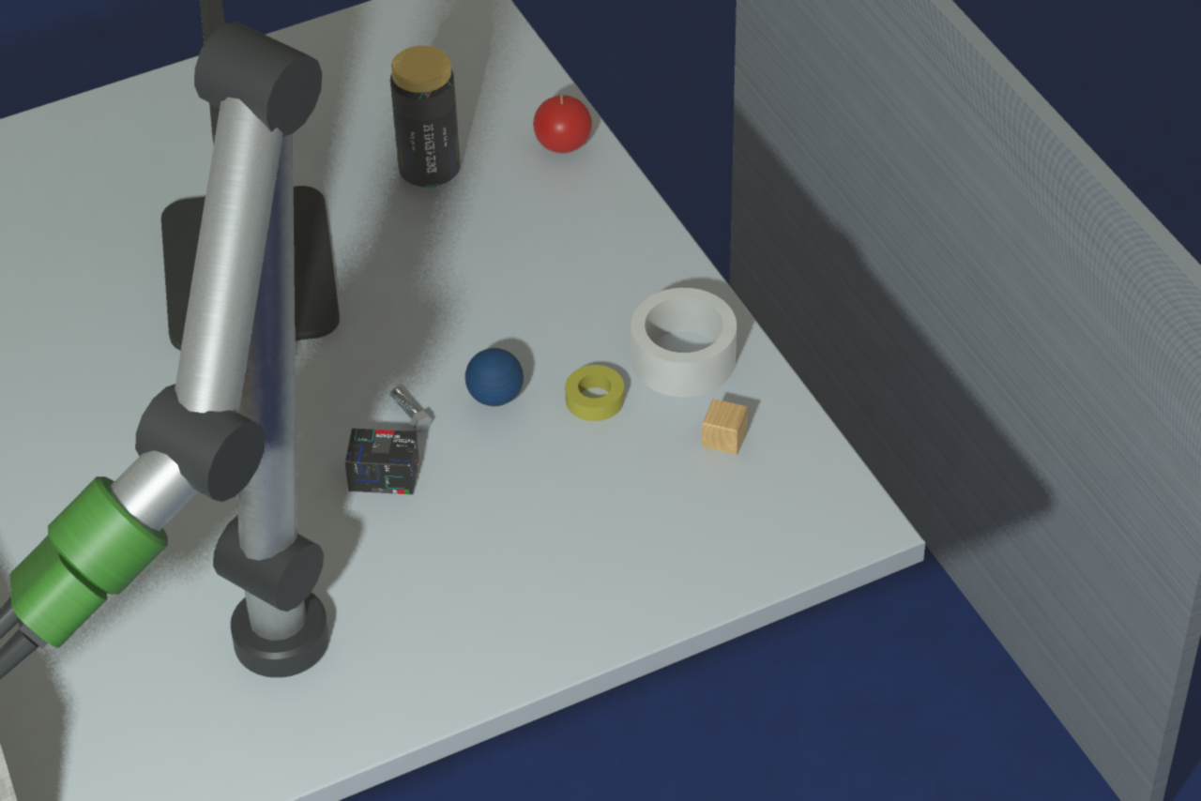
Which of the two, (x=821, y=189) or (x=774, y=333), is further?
(x=774, y=333)

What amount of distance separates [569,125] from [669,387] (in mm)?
360

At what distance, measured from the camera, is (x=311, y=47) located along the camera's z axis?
3066 mm

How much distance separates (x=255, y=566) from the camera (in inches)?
93.69

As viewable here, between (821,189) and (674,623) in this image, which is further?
(821,189)

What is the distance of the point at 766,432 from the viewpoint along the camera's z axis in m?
2.661

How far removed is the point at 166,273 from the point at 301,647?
1.741ft

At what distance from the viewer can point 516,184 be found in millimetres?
2908

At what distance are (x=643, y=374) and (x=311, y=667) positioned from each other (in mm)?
459

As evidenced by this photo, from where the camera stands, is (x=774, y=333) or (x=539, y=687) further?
(x=774, y=333)

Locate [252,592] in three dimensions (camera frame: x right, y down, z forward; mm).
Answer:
(-300, 166, 2397)

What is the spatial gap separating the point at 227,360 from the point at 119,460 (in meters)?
0.637

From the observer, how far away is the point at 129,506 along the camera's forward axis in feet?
6.700

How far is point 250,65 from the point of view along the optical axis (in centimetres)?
205.5

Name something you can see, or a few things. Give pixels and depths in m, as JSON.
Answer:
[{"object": "box", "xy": [382, 461], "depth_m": 2.587}]

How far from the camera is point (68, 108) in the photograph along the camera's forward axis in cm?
300.3

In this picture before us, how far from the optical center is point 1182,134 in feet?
12.995

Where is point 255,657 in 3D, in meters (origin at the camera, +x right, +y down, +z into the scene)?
(-0.304, 0.227, 2.449)
